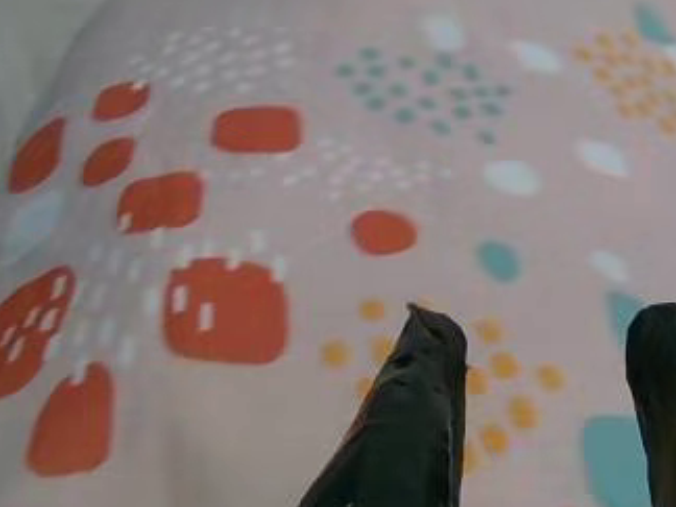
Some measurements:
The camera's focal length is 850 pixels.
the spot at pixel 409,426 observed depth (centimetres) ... 7.9
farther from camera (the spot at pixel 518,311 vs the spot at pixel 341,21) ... spot at pixel 341,21
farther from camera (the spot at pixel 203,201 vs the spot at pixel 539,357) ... spot at pixel 203,201
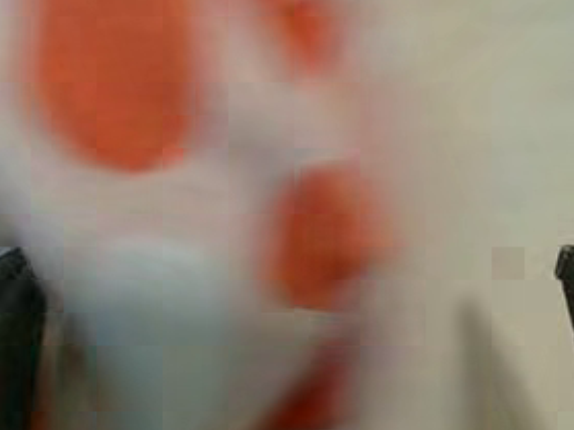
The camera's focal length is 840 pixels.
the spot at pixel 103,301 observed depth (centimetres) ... 9.0
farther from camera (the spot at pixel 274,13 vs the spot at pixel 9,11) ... spot at pixel 274,13
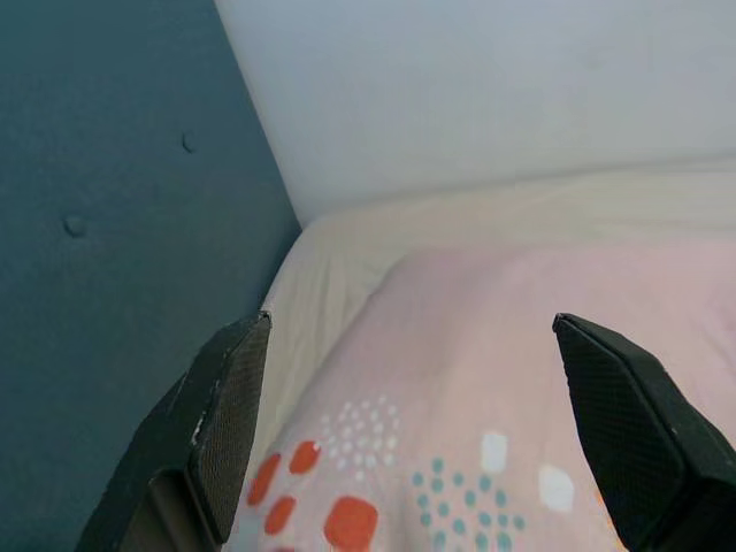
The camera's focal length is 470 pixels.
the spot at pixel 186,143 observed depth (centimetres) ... 60.3
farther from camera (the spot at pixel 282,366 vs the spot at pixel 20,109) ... spot at pixel 282,366
